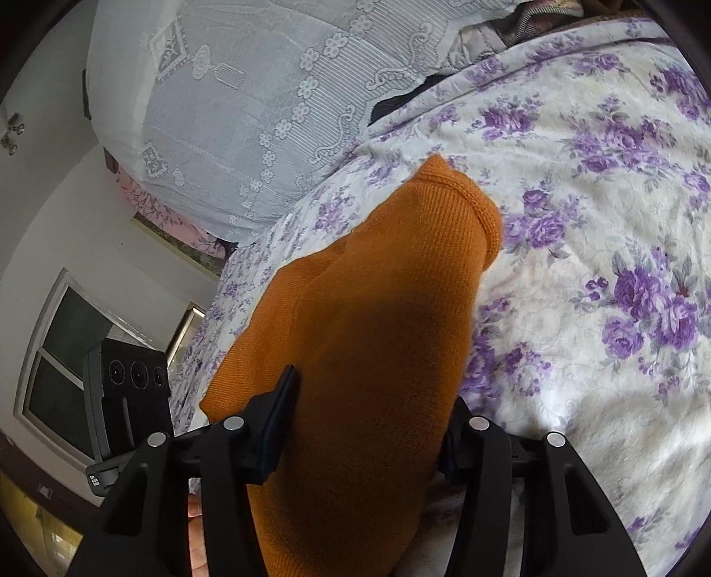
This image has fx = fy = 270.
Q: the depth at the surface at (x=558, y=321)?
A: Roughly 0.085 meters.
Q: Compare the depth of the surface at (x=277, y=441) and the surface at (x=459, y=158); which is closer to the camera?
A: The surface at (x=277, y=441).
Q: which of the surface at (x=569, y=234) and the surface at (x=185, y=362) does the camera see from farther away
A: The surface at (x=185, y=362).
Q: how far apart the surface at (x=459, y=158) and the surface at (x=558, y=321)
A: Roughly 0.151 meters.
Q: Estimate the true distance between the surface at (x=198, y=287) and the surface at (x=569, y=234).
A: Roughly 1.831 meters.
